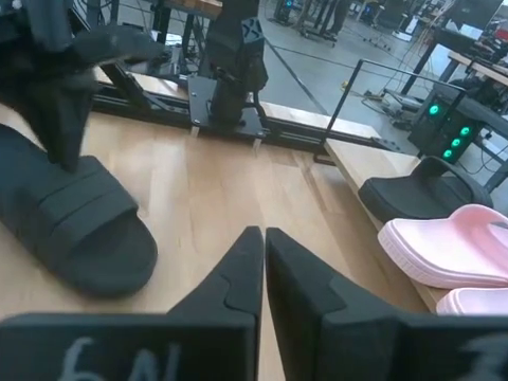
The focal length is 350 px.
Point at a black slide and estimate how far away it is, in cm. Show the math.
Pixel: (68, 212)
Opposite edges: (17, 237), (96, 160)
Size in pixels = √((96 − 17)² + (237 − 160)²) = 110 px
Physical size ≈ 9.5 cm
Depth = focal length × physical size ÷ size in pixels = 350 × 9.5 ÷ 110 = 30.2 cm
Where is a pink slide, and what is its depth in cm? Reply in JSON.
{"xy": [470, 249], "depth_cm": 38.4}
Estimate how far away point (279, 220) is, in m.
0.442
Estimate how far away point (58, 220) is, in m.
0.274
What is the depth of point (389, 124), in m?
3.742
